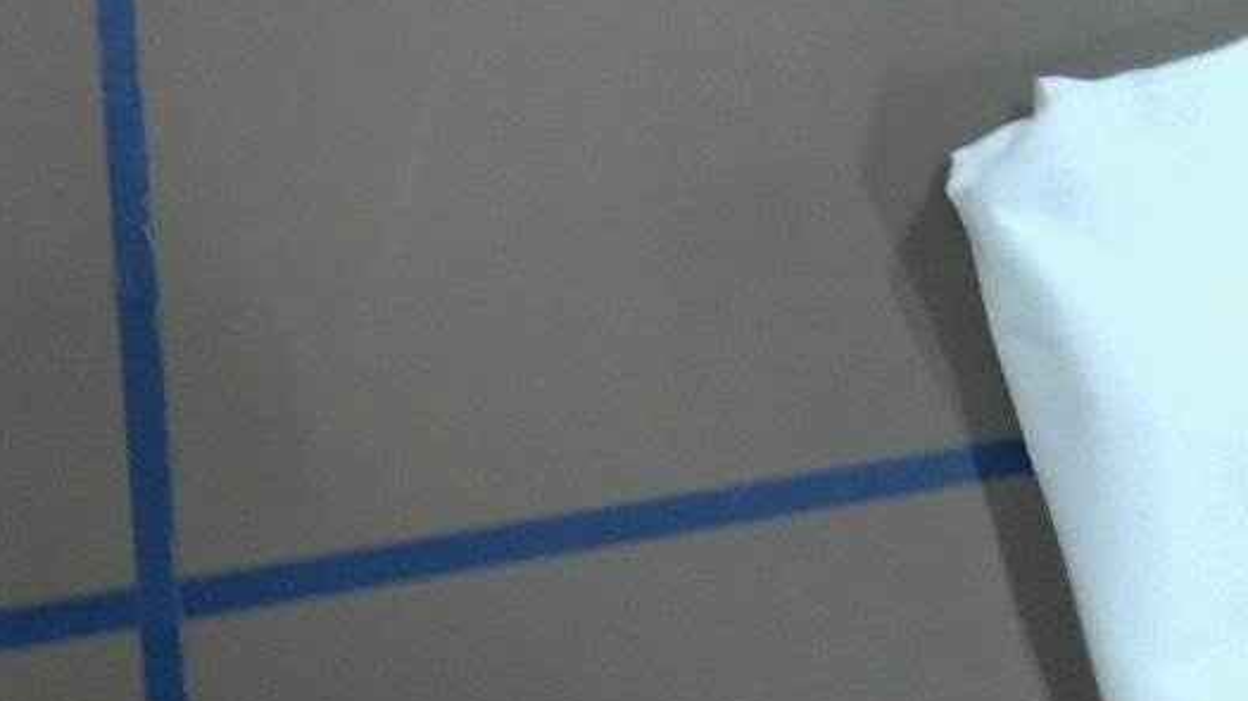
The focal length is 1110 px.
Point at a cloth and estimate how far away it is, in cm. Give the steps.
Pixel: (1101, 207)
Edge pixels: (1098, 81), (1098, 678)
Apparent size = 678 − 81 = 597 px
True size ≈ 15.5 cm
Distance from the camera = focal length × true size ÷ apparent size = 1110 × 15.5 ÷ 597 = 28.8 cm
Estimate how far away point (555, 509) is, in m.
0.274
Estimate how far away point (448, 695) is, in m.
0.261
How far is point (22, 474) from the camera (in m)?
0.257
